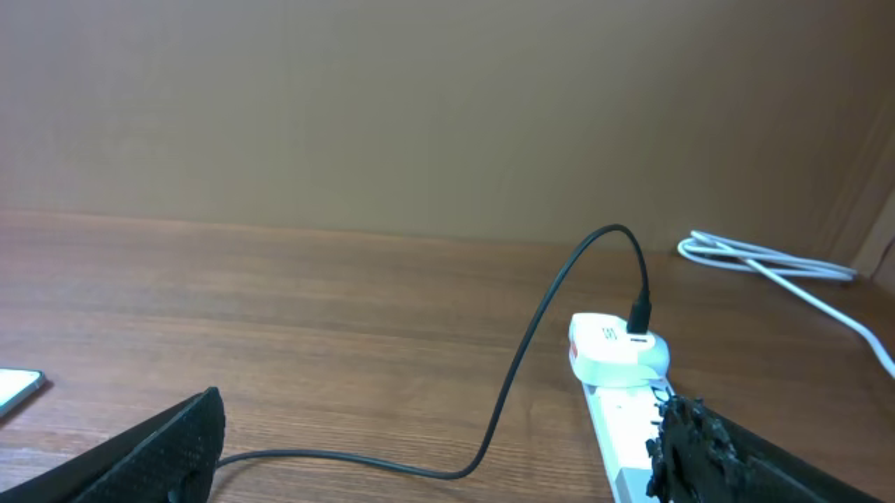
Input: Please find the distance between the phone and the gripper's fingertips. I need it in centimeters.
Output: 39.8 cm.
